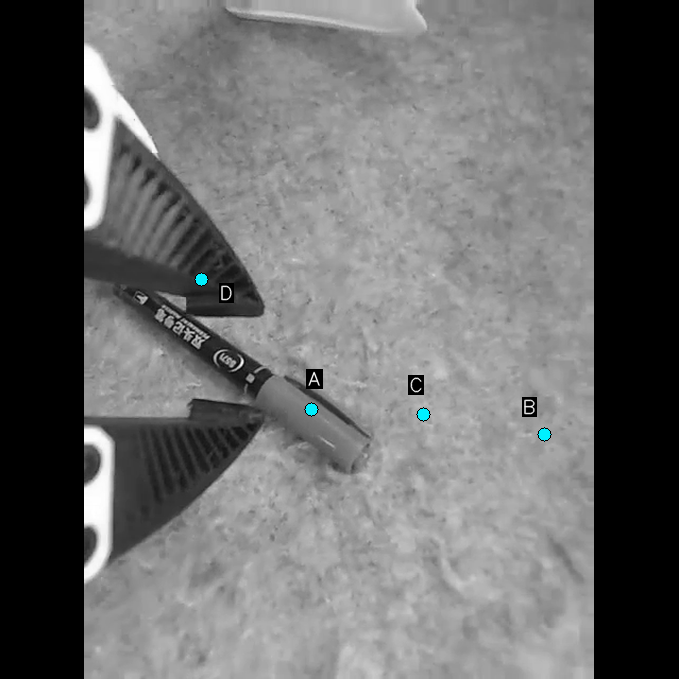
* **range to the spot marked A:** 15.7cm
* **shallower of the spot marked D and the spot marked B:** the spot marked D
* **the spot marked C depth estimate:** 16.2cm
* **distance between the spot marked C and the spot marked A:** 3.8cm
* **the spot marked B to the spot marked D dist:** 11.7cm
